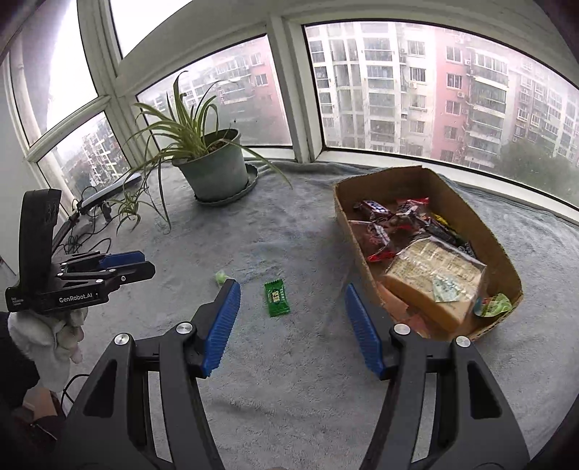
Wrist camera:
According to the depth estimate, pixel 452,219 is twenty-six centimetres from the camera.
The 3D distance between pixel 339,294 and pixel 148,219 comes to forty-seven centimetres.
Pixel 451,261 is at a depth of twenty centimetres.
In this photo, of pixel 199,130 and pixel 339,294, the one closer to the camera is pixel 339,294.
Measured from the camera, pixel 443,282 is nineteen centimetres away.
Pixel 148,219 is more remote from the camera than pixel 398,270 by twenty-five centimetres.
